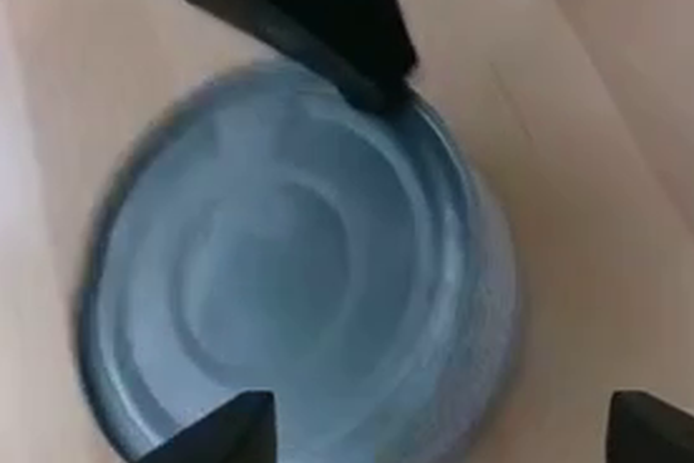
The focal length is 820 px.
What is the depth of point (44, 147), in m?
0.232
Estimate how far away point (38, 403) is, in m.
0.208
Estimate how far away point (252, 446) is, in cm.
9.0
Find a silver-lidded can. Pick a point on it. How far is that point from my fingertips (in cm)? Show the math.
Where the fingertips would meet: pixel (450, 435), depth ≈ 10.9 cm
Silver-lidded can: pixel (300, 273), depth ≈ 15.2 cm
Ahead = object depth - fingertip depth = 15.2 - 10.9 = 4.3 cm
Right of the fingertips ≈ -2.4 cm
Down from the fingertips ≈ -2.3 cm
Total distance = √(ahead² + right² + down²) = √(4.3² + (-2.4)² + (-2.3)²) = 5.4 cm
